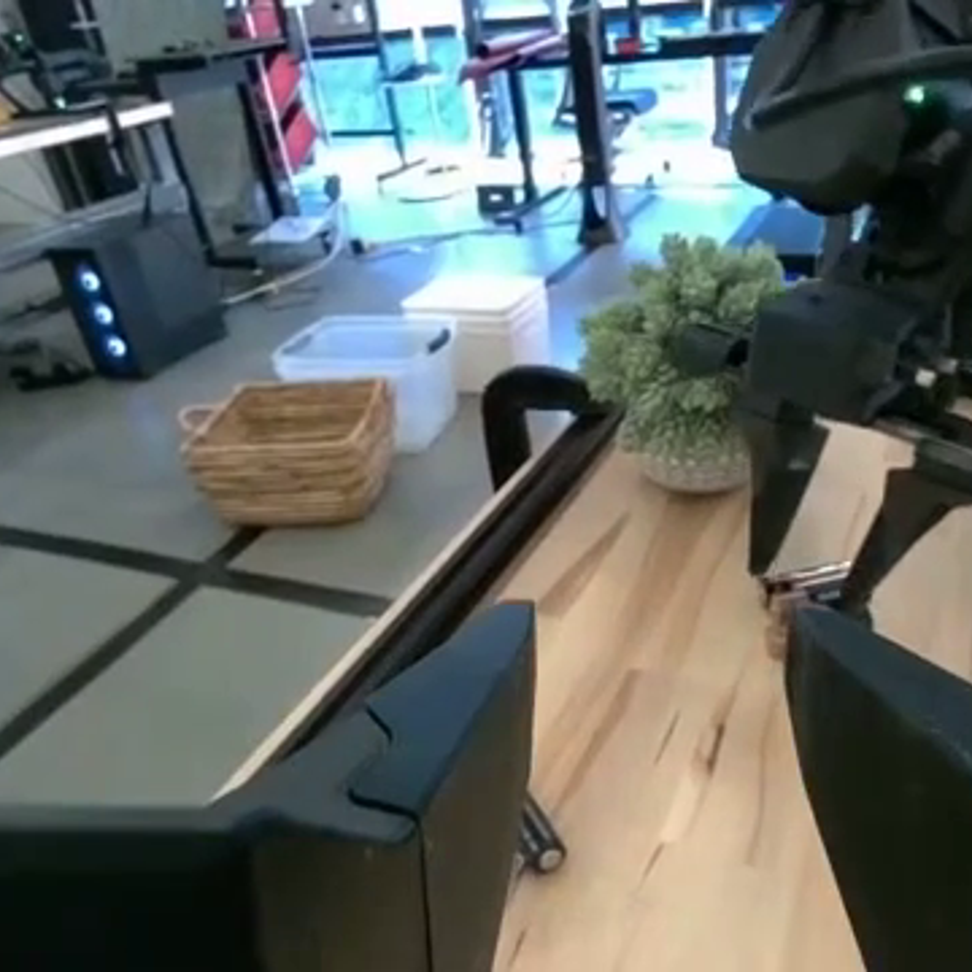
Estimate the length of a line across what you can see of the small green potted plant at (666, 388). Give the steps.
Real size ≈ 13.7 cm
Opposite edges: (651, 478), (693, 241)
Size in the image = √((693 - 651)² + (478 - 241)²) = 241 px
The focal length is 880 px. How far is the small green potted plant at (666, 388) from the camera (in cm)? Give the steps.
Distance from the camera = focal length · real size / size in the image = 880 · 13.7 / 241 = 50.0 cm
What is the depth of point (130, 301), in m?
3.010
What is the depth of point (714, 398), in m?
0.455
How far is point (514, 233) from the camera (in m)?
4.241
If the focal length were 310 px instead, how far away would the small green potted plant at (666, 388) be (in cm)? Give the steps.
Distance from the camera = focal length · real size / size in the image = 310 · 13.7 / 241 = 17.6 cm
